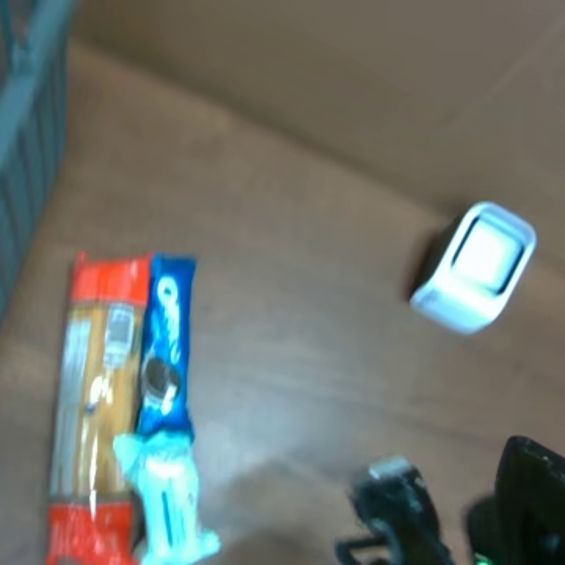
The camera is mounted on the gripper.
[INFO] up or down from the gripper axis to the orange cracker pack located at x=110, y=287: down
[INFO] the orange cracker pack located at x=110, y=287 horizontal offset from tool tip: left: 125 millimetres
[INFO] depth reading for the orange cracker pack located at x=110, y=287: 507 millimetres
